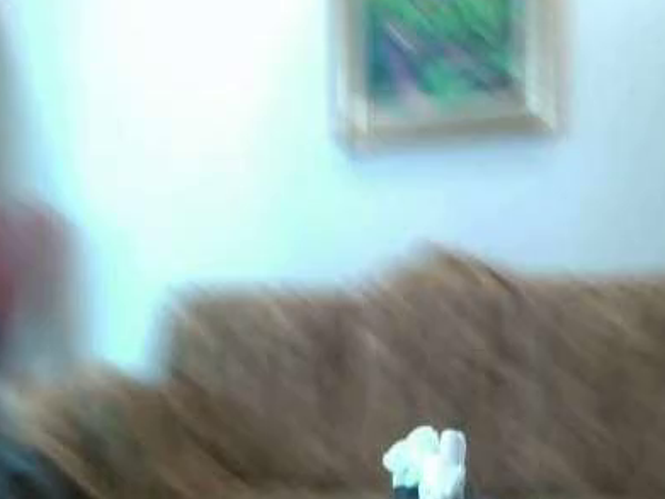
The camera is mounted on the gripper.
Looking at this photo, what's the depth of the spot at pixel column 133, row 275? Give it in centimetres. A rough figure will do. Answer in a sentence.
The z-distance from the camera to the spot at pixel column 133, row 275 is 250 cm.
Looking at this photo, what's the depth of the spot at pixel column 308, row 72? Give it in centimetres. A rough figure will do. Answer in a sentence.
The z-distance from the camera to the spot at pixel column 308, row 72 is 228 cm.
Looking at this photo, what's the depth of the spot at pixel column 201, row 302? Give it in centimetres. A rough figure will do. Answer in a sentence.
The z-distance from the camera to the spot at pixel column 201, row 302 is 208 cm.
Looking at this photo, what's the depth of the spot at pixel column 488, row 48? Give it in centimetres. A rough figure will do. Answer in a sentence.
The z-distance from the camera to the spot at pixel column 488, row 48 is 204 cm.
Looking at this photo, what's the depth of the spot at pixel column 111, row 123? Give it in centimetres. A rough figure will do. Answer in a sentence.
The z-distance from the camera to the spot at pixel column 111, row 123 is 257 cm.
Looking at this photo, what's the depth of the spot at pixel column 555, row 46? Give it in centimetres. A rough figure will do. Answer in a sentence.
The z-distance from the camera to the spot at pixel column 555, row 46 is 197 cm.
